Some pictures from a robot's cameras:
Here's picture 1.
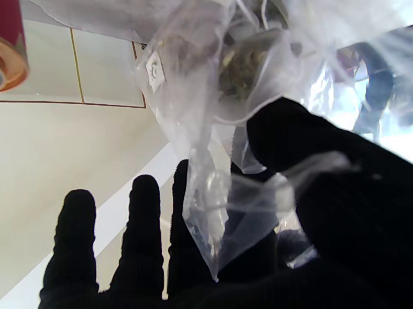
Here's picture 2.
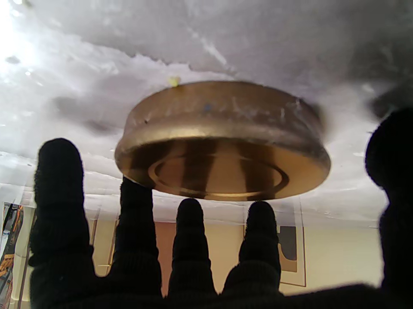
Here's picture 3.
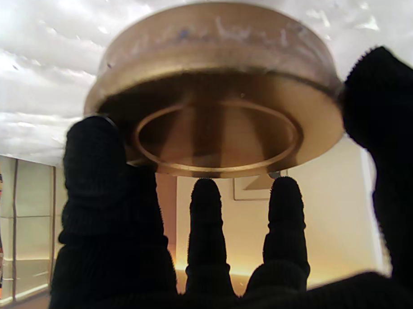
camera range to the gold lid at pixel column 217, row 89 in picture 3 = 2.5 inches.
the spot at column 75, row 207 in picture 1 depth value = 4.8 inches.
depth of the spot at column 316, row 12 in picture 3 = 5.6 inches.
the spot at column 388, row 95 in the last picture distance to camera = 2.4 inches.
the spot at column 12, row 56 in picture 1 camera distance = 3.5 inches.
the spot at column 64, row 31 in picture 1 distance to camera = 14.1 inches.
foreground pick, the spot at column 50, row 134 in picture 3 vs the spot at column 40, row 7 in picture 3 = The spot at column 40, row 7 in picture 3.
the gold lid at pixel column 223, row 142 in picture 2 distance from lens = 2.7 inches.
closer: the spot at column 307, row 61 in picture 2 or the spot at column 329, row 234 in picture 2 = The spot at column 307, row 61 in picture 2.
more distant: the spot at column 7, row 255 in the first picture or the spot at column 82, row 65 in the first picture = The spot at column 82, row 65 in the first picture.
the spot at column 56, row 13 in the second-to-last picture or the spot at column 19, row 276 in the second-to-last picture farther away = The spot at column 19, row 276 in the second-to-last picture.
